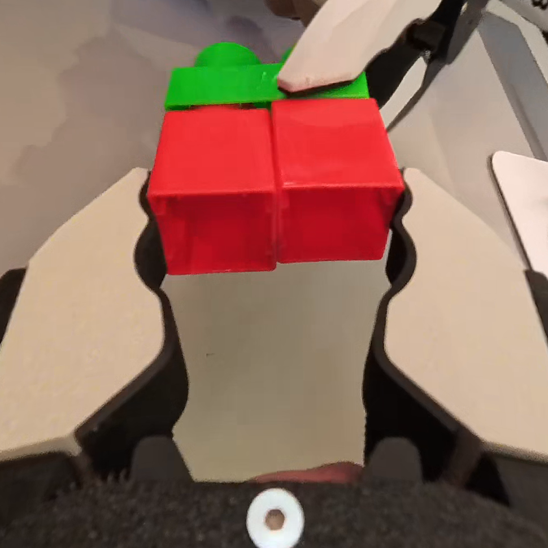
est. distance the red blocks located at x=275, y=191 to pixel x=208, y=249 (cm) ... 2.6
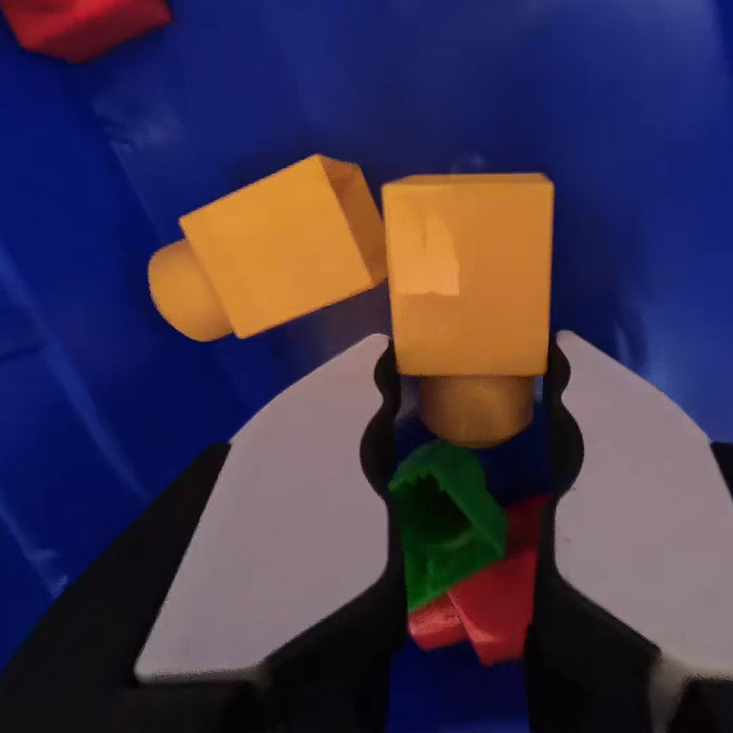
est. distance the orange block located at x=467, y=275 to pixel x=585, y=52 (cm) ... 7.9
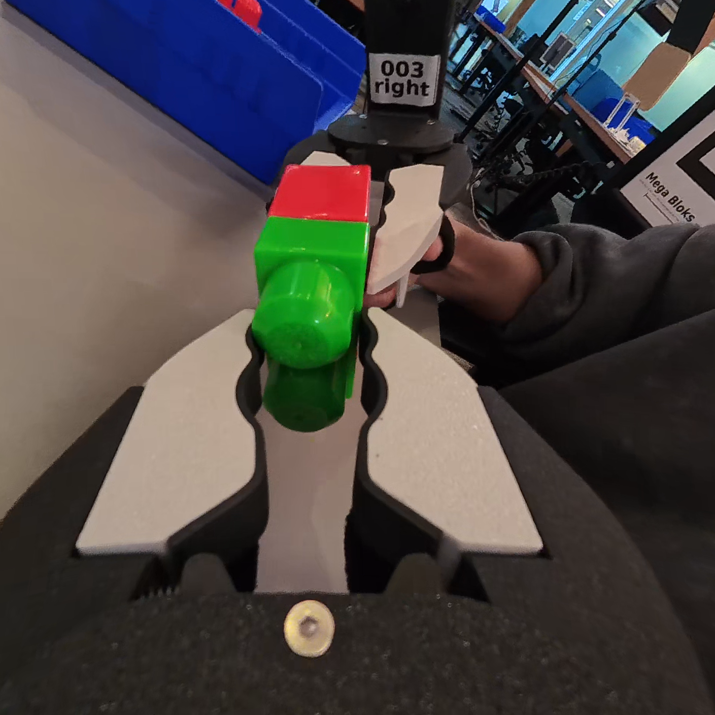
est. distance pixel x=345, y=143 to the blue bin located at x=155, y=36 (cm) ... 21.4
